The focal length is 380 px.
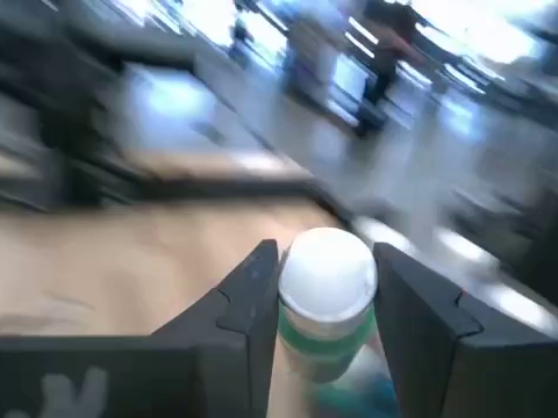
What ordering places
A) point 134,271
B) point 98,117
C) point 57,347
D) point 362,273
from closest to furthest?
1. point 57,347
2. point 362,273
3. point 134,271
4. point 98,117

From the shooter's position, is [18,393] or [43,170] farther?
[43,170]

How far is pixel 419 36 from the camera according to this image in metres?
2.57

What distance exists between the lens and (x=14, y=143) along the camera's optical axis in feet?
2.04

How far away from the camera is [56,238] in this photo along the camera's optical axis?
439 millimetres

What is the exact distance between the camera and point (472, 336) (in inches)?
2.25

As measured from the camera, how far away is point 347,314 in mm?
91

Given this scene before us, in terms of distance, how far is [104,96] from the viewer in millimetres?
451

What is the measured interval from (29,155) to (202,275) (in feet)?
1.17

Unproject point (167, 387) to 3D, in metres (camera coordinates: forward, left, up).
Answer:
(0.037, 0.011, -0.017)

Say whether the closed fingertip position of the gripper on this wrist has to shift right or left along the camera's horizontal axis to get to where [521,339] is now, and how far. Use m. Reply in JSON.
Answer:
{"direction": "right", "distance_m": 0.021}

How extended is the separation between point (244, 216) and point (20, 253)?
277 millimetres

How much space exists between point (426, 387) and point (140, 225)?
18.58 inches

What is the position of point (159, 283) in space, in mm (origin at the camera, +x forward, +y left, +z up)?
(407, 126, -80)

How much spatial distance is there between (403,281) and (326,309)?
0.02m

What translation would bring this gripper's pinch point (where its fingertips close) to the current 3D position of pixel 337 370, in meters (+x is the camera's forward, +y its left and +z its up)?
(0.012, -0.003, -0.033)

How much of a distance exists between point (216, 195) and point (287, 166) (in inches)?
8.80

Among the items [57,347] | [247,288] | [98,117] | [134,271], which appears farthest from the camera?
[98,117]

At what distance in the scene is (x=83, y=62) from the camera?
1.422 ft

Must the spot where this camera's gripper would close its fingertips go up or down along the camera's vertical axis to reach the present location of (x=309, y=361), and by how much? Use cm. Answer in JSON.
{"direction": "down", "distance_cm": 2.7}

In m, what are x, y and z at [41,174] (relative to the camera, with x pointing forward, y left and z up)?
(0.505, 0.310, 0.045)

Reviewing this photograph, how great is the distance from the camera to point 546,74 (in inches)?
83.87

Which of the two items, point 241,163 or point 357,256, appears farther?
point 241,163

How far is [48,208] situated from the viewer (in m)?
0.47

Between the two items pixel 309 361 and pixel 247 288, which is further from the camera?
pixel 309 361

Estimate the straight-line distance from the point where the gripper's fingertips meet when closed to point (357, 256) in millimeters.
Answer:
13

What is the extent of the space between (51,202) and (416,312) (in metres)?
0.51
